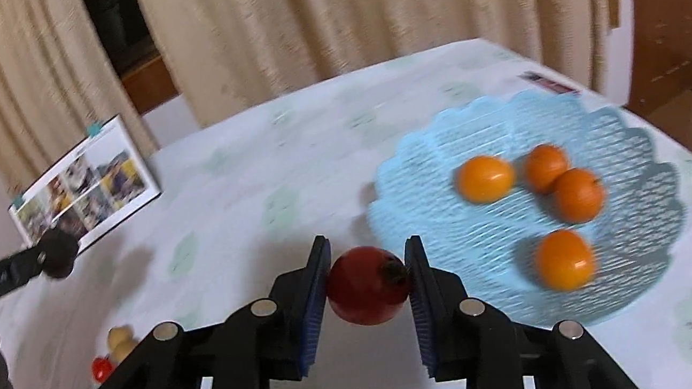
1. In a mirrored, selfie-style preview of this shot, which way from the red fruit @ (x=366, y=282) is the orange @ (x=565, y=261): left or right?
left
2. A hand sweeping in sideways from the left side of the frame would come level with which one first, the orange @ (x=565, y=261) or the red fruit @ (x=366, y=282)?
the red fruit
3. With one ping from a sonar on the camera, would it pick up the echo off the red fruit @ (x=366, y=282) after the one off the orange @ (x=565, y=261)?
no
4. Turning the picture 90 degrees anticlockwise into portrait, which half would hold the blue lattice basket @ (x=488, y=244), the bottom or top?
top
5. Would the orange @ (x=565, y=261) need a longer hook than the red fruit @ (x=366, y=282) to pull it in to the camera?
yes
